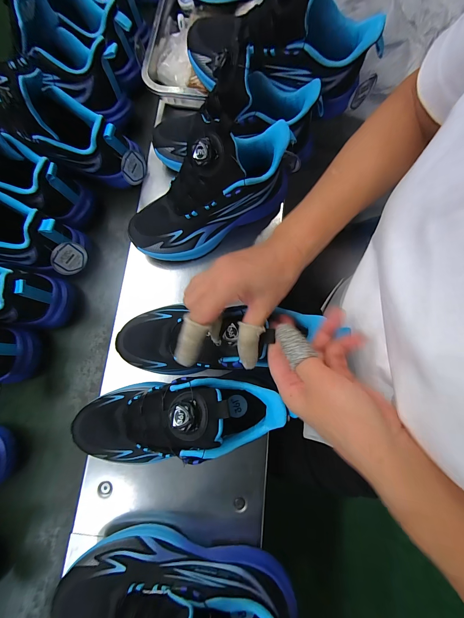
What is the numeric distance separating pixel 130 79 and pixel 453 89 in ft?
1.629

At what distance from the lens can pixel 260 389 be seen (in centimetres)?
26.5

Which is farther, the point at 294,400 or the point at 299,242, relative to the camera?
the point at 299,242

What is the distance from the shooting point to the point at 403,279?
179mm

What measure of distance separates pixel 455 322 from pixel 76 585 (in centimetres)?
41.4

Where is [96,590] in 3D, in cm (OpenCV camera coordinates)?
(-13.5, 28.2, 26.2)

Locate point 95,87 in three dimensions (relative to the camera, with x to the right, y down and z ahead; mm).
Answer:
(-207, -338, 398)

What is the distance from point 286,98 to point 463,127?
0.296 meters

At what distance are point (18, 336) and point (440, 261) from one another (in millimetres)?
469

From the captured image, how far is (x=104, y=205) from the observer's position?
1.509 ft

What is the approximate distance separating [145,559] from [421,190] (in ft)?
1.393

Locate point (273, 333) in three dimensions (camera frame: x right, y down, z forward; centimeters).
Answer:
(4.1, 2.4, 25.6)

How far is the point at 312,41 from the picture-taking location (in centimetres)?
30.7

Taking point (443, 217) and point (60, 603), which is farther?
point (60, 603)

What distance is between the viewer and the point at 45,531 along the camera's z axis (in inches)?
13.75

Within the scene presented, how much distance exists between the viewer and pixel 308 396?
7.71 inches

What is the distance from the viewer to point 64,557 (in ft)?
1.110

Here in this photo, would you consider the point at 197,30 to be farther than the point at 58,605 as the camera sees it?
Yes

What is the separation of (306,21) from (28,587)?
2.502 ft

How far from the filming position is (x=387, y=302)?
19.0 cm

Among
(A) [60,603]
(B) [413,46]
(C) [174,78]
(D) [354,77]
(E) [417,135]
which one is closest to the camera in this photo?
(E) [417,135]

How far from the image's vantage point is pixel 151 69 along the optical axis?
0.436 meters

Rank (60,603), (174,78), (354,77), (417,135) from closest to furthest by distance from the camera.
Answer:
(417,135) → (60,603) → (354,77) → (174,78)
